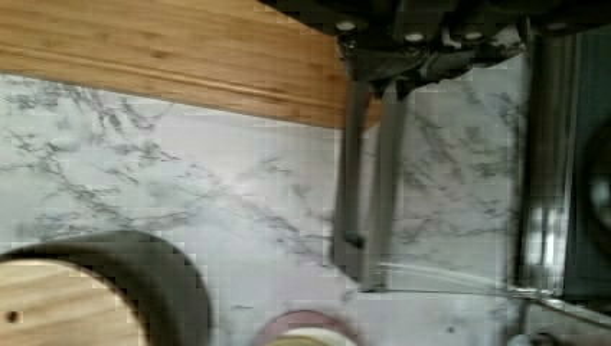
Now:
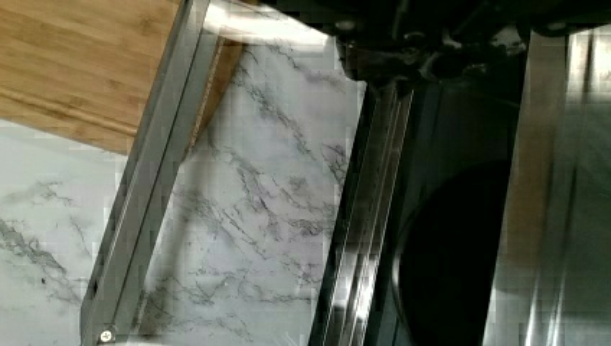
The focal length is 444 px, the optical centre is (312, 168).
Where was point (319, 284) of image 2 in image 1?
[503, 217]
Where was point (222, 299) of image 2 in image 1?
[424, 237]
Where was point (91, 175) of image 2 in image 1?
[301, 148]
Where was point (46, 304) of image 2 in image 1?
[286, 259]
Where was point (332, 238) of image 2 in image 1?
[510, 176]
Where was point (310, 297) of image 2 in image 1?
[496, 229]
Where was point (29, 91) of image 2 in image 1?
[245, 82]
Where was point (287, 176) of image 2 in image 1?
[462, 127]
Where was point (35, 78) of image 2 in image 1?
[248, 70]
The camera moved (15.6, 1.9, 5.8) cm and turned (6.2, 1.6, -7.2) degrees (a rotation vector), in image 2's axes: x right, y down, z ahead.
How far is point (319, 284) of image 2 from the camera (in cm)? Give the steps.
In image 1: (503, 217)
Lens distortion: small
Corrected for the turn = (503, 217) rotated by (-6.2, -1.6, 7.2) degrees = (482, 289)
Disparity in x = 482 - 319 = 163 px
Pixels from centre = 482 - 312 = 170 px
Depth = (focal length * move right - pixels from centre * move ahead) / disparity = (444 * 15.6 - 170 * 5.8) / 163 = (6926.4 - 986) / 163 = 5940.4 / 163 = 36.4 cm
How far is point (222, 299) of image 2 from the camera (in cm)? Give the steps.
In image 1: (424, 237)
Lens distortion: small
Corrected for the turn = (424, 237) rotated by (-6.2, -1.6, 7.2) degrees = (401, 300)
Disparity in x = 401 - 222 = 179 px
Pixels from centre = 401 - 312 = 89 px
Depth = (focal length * move right - pixels from centre * move ahead) / disparity = (444 * 15.6 - 89 * 5.8) / 179 = (6926.4 - 516.2) / 179 = 6410.2 / 179 = 35.8 cm
